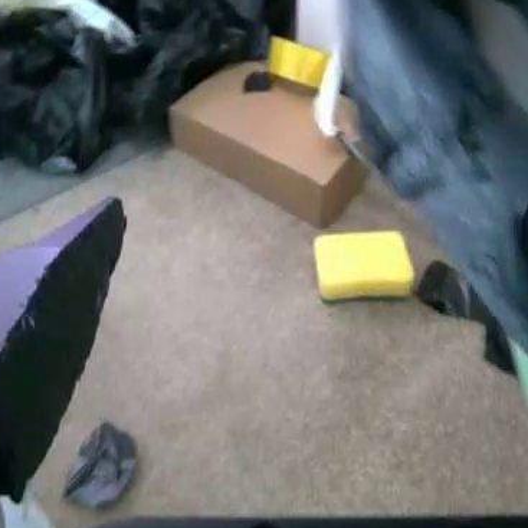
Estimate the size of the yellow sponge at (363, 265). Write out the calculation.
True size ≈ 11.2 cm
Opposite edges: (317, 267), (411, 263)
Size in pixels = √((411 − 317)² + (267 − 263)²) = 94 px
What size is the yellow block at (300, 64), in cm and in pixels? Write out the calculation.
True size ≈ 9.6 cm
Opposite edges: (269, 53), (323, 72)
Size in pixels = √((323 − 269)² + (72 − 53)²) = 57 px
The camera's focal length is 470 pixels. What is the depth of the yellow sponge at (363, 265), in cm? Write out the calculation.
Distance = focal length × true size / size in pixels = 470 × 11.2 / 94 = 56.0 cm
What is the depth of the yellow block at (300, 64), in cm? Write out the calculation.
Distance = focal length × true size / size in pixels = 470 × 9.6 / 57 = 79.2 cm
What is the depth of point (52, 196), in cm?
69.8
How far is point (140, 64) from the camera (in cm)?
80.9
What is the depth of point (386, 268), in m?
0.554
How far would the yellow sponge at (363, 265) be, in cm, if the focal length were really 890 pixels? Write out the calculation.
Distance = focal length × true size / size in pixels = 890 × 11.2 / 94 = 106.0 cm
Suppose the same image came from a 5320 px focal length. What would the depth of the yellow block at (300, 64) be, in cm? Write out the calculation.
Distance = focal length × true size / size in pixels = 5320 × 9.6 / 57 = 896.0 cm
